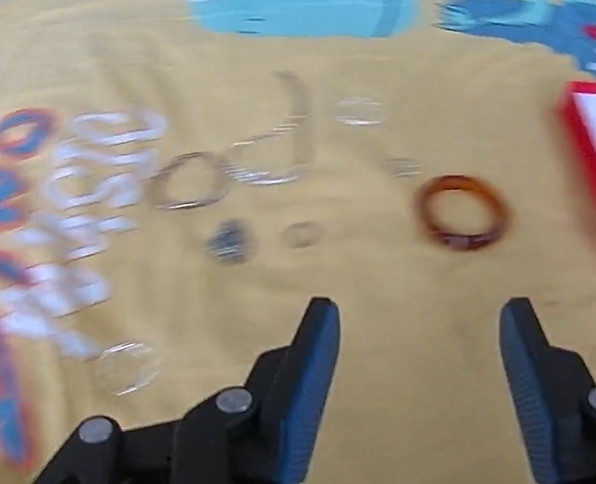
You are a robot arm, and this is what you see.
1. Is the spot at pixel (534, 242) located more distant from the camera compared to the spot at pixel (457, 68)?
No.
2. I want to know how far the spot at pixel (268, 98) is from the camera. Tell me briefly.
The spot at pixel (268, 98) sits about 19.2 in away.
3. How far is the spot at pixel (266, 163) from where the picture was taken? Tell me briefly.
Estimated at 17.2 in.
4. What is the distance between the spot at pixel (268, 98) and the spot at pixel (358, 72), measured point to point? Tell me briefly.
About 4.1 in apart.
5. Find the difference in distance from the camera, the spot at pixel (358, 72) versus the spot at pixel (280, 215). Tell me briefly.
I'd say 3.9 in.
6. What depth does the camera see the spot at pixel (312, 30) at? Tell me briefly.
The camera is 22.1 in from the spot at pixel (312, 30).
